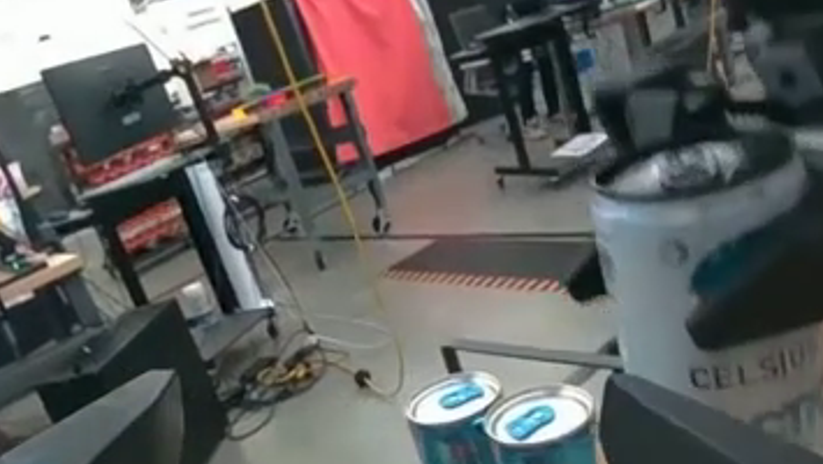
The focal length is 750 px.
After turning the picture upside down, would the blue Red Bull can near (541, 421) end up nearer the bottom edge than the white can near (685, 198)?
No.
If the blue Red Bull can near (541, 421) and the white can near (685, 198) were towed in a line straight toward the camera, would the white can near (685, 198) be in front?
Yes.
